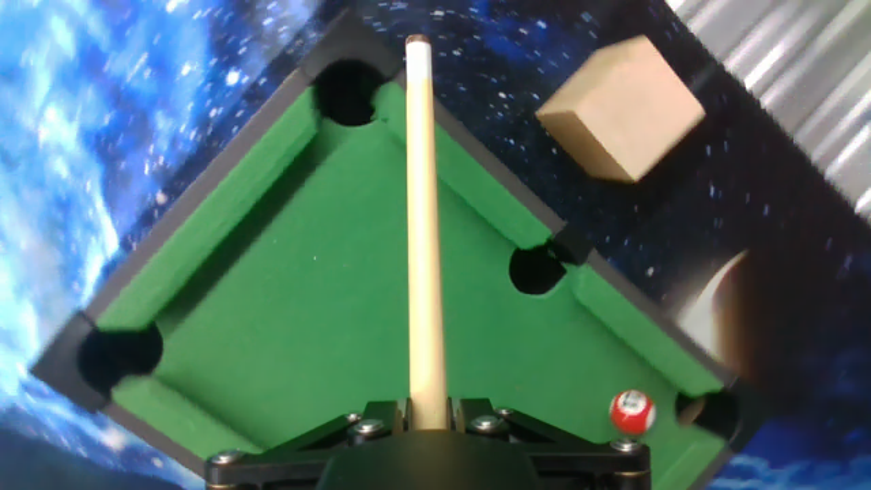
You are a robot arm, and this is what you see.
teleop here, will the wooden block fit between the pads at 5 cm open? no
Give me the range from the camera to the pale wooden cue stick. 16.4 cm
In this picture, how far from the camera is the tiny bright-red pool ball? 36.2 cm
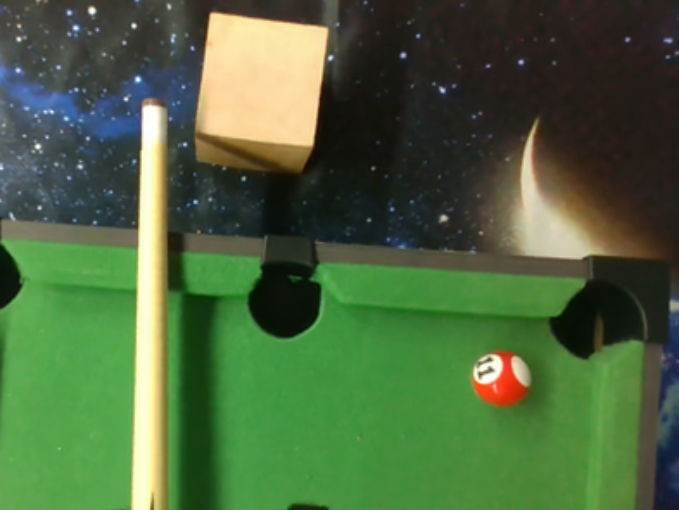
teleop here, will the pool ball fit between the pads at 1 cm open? no
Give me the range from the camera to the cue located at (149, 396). 34.3 cm
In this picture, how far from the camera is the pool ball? 35.0 cm
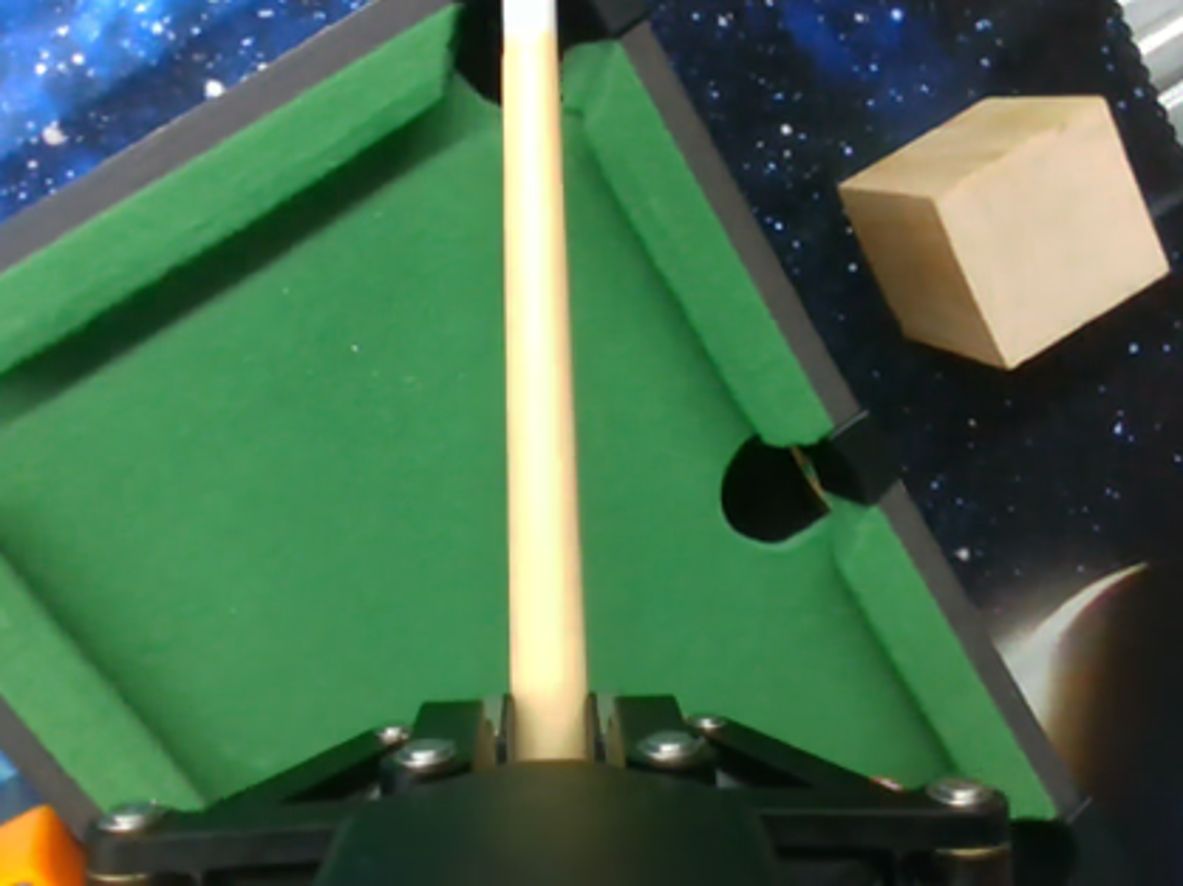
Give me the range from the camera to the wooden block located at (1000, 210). 35.9 cm
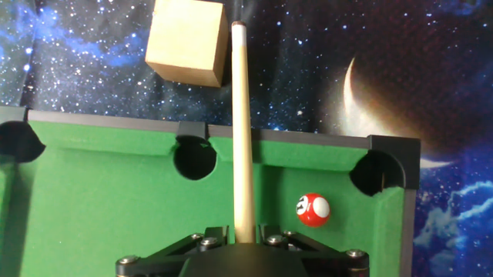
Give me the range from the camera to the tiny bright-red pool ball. 25.4 cm
